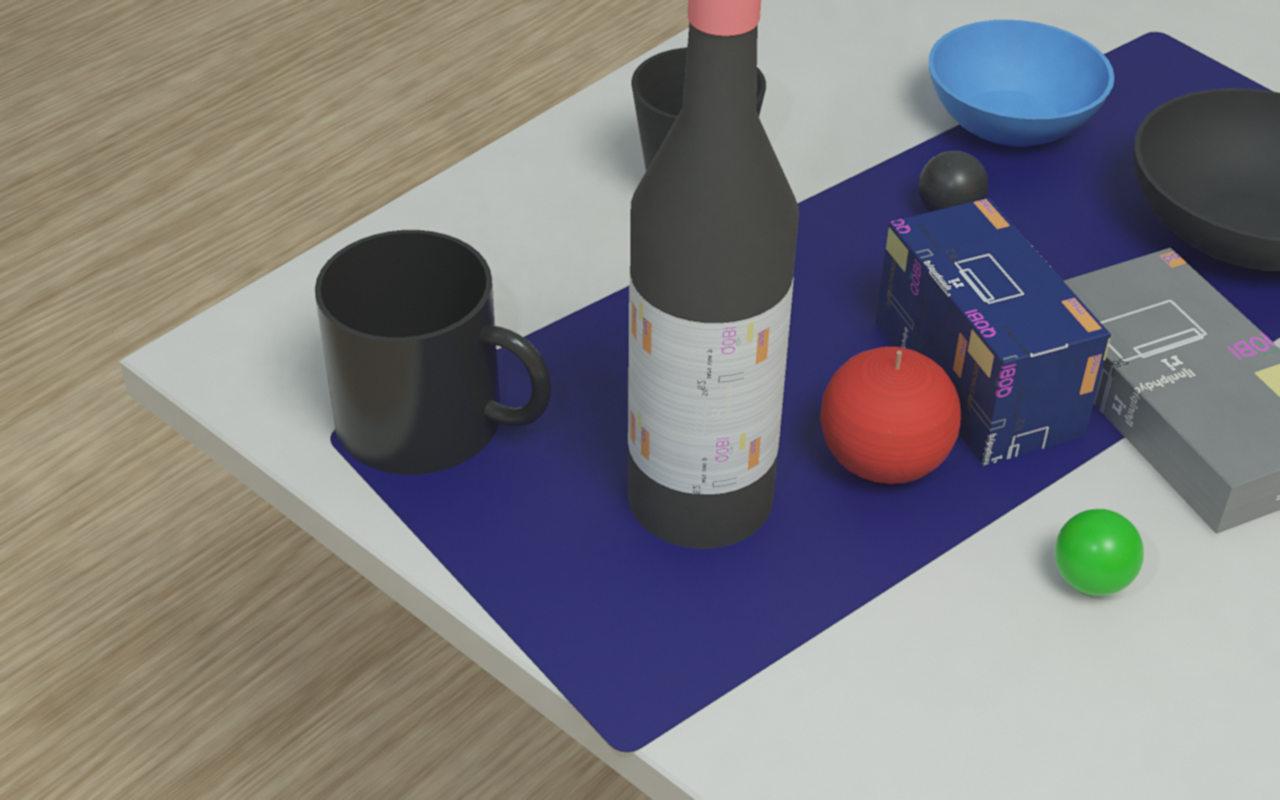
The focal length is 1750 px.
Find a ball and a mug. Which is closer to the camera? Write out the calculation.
Ball: pixel (952, 181), depth ≈ 105.8 cm
Mug: pixel (423, 377), depth ≈ 87.6 cm
Compare the depths: 87.6 < 105.8
Answer: mug
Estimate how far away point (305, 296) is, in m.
1.030
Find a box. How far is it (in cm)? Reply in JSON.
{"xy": [1189, 385], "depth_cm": 92.7}
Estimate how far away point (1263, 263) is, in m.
1.016
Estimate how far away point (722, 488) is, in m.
0.857
